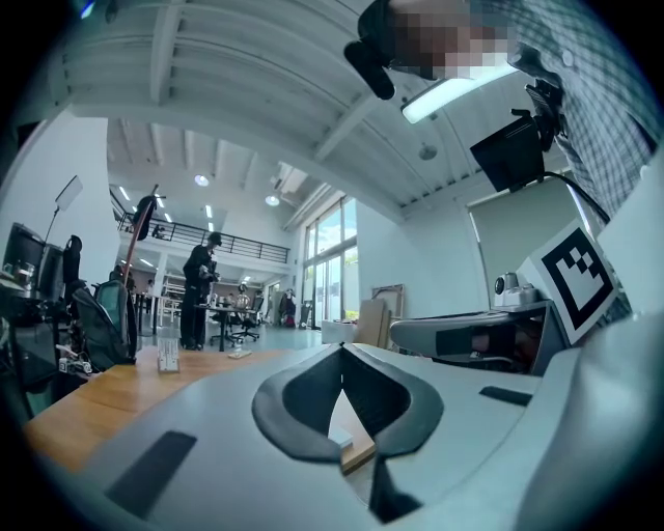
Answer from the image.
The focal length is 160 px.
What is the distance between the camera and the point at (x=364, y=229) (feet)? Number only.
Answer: 11.8
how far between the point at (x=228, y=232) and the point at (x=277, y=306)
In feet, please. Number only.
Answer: 10.5
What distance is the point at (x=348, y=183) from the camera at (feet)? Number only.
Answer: 6.4
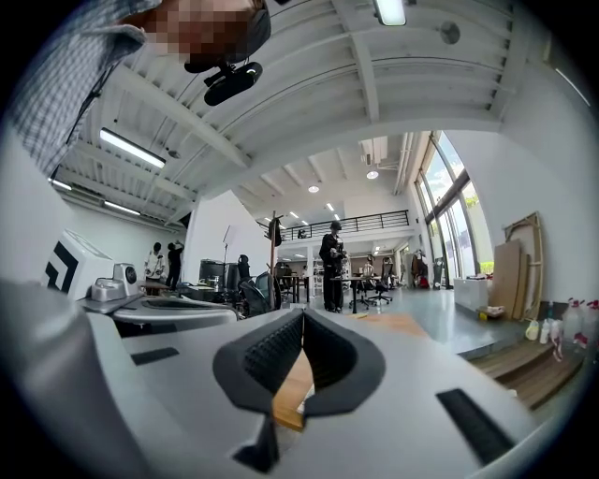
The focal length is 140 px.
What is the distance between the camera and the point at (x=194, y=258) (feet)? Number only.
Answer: 8.4
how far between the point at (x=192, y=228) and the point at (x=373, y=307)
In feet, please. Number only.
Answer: 14.0
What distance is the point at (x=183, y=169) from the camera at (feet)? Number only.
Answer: 6.7
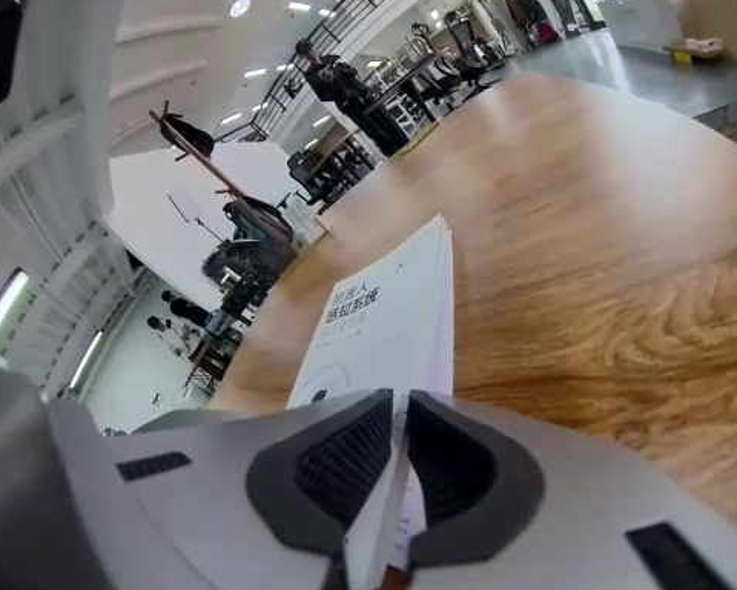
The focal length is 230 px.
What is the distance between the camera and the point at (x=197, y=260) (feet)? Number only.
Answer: 9.1
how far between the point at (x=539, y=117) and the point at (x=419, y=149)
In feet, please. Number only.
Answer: 1.2
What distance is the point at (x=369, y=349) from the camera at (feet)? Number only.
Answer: 0.6
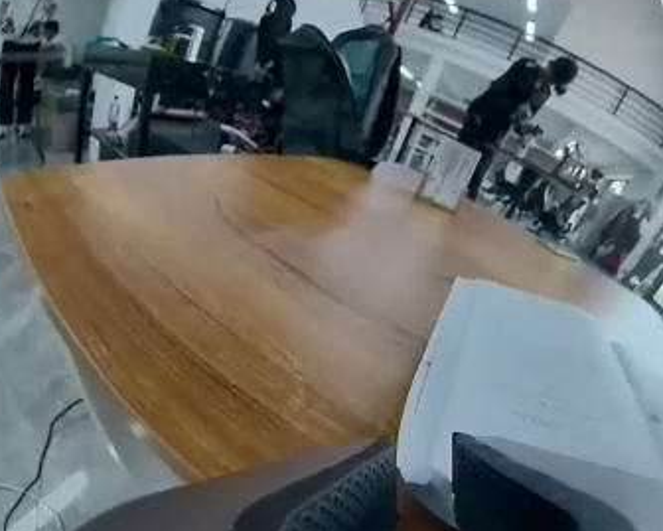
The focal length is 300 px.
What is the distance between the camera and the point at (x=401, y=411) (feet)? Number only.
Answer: 0.5
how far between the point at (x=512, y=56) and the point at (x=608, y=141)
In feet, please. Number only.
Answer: 7.7
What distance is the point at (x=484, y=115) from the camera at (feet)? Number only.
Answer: 5.7
